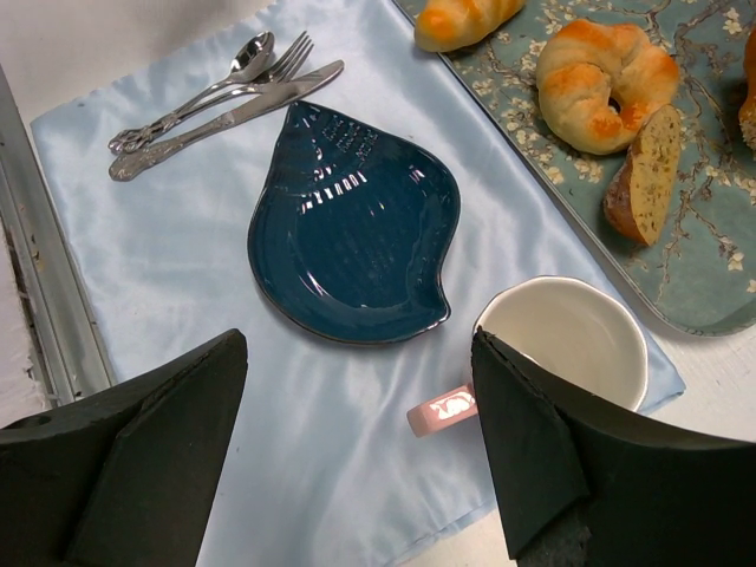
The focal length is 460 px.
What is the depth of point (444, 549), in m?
0.292
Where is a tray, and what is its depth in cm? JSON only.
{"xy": [693, 278], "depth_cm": 33.3}
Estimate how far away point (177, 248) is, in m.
0.375
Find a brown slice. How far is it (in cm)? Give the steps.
Pixel: (639, 194)
Edges: (627, 236), (663, 106)
Apparent size = sqrt((663 - 627)^2 + (236 - 106)^2) = 135 px
Actual size: about 9.8 cm
Depth = focal length * actual size / apparent size = 460 * 9.8 / 135 = 33.4 cm
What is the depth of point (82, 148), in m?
0.412
